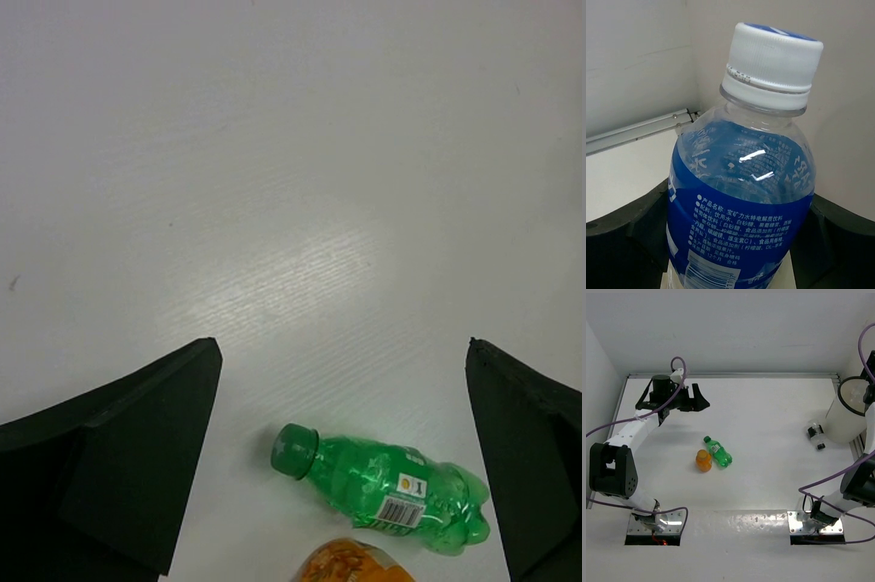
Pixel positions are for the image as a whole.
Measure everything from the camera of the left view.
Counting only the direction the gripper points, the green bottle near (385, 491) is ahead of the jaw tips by 1.1 cm.
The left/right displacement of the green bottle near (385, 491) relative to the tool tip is 2.3 cm to the right.
